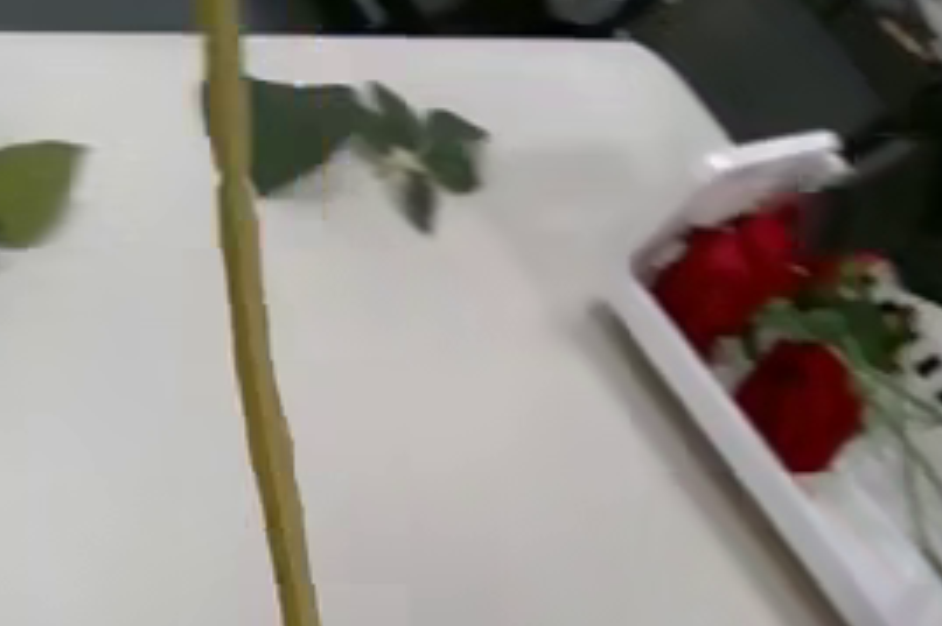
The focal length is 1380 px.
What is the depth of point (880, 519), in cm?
93.4
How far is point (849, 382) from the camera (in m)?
0.829
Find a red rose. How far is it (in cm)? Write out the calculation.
Pixel: (807, 407)
Endpoints: (768, 354), (842, 448)
Size in the image = sqrt((842 - 768)^2 + (448 - 354)^2) = 120 px
True size ≈ 7.2 cm
Distance from the camera = focal length * true size / size in the image = 1380 * 7.2 / 120 = 82.8 cm
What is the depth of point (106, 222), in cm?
63.4
